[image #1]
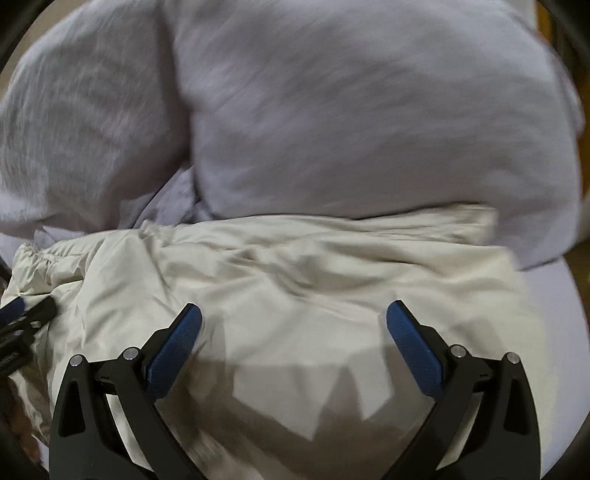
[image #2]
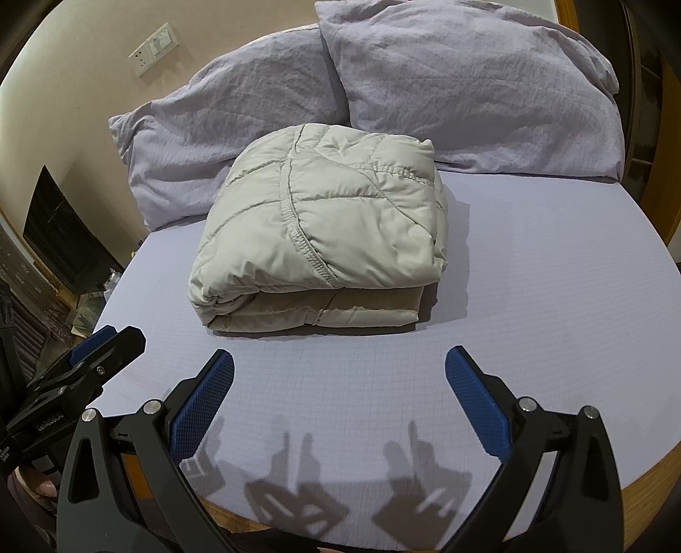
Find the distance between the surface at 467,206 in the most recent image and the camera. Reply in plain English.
Relative to the camera, the surface at 467,206 in the most recent image sits at a depth of 29.6 cm.

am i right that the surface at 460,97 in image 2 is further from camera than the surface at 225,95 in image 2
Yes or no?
no

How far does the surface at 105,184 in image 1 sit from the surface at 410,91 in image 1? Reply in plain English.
A string stretched from the surface at 410,91 in image 1 to the surface at 105,184 in image 1 would measure 30.6 cm.

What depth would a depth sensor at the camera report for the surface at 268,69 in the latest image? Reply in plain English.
Relative to the camera, the surface at 268,69 in the latest image sits at a depth of 29.5 cm.

